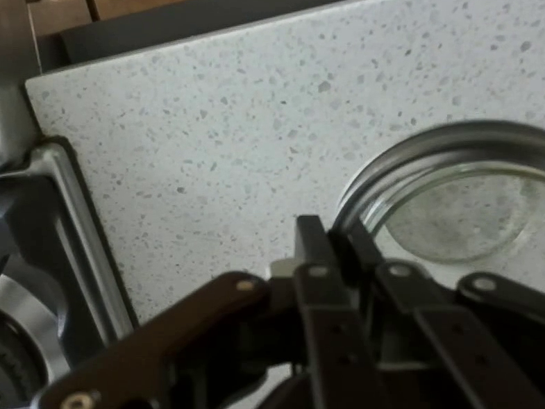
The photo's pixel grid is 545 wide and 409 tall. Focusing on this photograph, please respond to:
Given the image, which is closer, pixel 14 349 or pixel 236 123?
pixel 236 123

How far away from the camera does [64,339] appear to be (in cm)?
25.8

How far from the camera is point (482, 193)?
0.749 ft

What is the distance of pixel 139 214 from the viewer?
268 mm

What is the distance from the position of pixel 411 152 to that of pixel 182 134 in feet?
0.385

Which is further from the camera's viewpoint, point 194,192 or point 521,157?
point 194,192

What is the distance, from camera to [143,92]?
9.39 inches

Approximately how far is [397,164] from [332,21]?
7.8 cm

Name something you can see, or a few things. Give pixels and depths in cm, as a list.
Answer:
- jar [459,217]: 23.5 cm

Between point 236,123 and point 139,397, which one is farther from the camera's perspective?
point 236,123

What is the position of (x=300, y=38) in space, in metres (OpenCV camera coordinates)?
(0.012, -0.071, 0.218)

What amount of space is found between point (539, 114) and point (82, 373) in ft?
0.665

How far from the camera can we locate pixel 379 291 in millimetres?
125

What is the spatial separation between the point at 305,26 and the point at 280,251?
0.111 metres

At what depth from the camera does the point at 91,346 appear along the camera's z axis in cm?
27.0

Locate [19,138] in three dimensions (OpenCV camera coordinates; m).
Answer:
(-0.125, -0.033, 0.243)

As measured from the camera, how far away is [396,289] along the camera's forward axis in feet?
0.403

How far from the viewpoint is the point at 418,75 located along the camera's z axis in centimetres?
21.7
